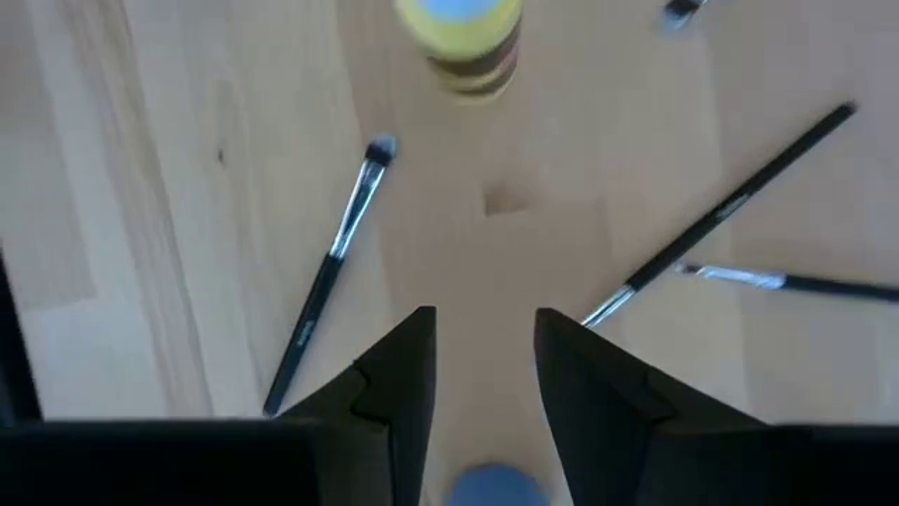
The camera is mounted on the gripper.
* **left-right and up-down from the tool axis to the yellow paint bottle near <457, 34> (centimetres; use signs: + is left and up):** (0.8, 6.5)
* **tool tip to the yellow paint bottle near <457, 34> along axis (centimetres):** 1.8
